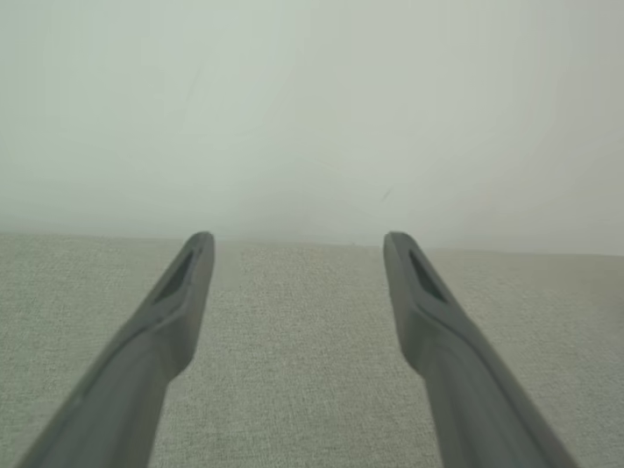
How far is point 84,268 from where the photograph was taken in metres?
0.31

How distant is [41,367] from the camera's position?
0.744 ft

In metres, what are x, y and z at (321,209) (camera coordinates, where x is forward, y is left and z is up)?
(0.555, -0.010, 0.032)

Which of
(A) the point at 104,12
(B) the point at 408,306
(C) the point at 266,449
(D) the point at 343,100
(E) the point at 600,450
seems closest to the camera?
(B) the point at 408,306

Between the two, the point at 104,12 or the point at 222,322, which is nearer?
the point at 222,322

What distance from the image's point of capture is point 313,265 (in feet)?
1.25

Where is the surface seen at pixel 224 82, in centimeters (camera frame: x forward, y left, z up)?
(44.1, 9.4, 16.2)

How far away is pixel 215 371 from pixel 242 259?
0.13 m

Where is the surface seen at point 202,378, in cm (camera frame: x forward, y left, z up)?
(24.2, 6.2, -8.0)

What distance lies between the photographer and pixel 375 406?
252 millimetres

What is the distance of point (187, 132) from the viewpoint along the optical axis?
0.46 meters

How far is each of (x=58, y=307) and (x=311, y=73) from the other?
33.6 cm

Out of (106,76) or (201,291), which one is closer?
(201,291)

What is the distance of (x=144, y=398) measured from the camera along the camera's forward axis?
0.229 feet

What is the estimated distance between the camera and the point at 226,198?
511mm

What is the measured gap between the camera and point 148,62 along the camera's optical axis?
1.349 ft

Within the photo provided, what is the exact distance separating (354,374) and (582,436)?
142 millimetres

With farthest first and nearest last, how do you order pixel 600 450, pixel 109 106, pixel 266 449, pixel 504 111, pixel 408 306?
pixel 504 111
pixel 109 106
pixel 600 450
pixel 266 449
pixel 408 306

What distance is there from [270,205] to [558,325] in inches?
12.82

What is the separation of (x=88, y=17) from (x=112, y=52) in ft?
0.12

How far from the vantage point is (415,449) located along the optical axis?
0.770ft

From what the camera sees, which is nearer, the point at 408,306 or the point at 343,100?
the point at 408,306

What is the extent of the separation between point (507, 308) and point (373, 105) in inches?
10.38
